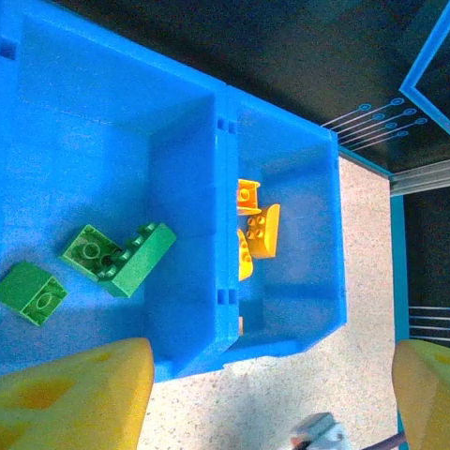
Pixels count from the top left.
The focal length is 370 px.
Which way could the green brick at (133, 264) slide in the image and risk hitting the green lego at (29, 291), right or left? Left
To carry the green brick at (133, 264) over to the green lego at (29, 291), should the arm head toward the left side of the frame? Yes
